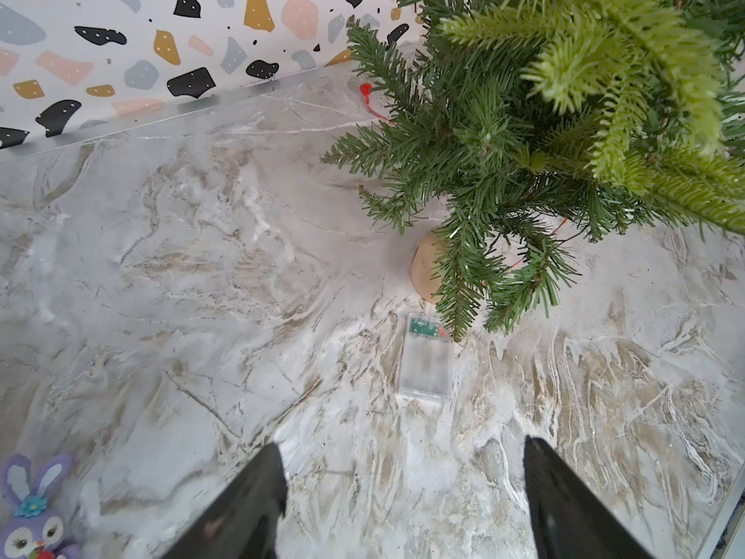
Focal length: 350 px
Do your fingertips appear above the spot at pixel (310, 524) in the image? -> Yes.
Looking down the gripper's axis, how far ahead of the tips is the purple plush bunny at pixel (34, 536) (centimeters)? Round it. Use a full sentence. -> The approach-axis offset between the TCP and the purple plush bunny at pixel (34, 536) is 7cm.
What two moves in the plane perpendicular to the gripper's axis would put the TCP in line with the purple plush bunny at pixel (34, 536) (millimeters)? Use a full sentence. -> To line the gripper up with the purple plush bunny at pixel (34, 536) in its own frame, it should move 253mm left and 174mm down.
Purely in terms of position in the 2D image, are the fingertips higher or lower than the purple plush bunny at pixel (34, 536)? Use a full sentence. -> In the 2D image, the fingertips appear higher than the purple plush bunny at pixel (34, 536).
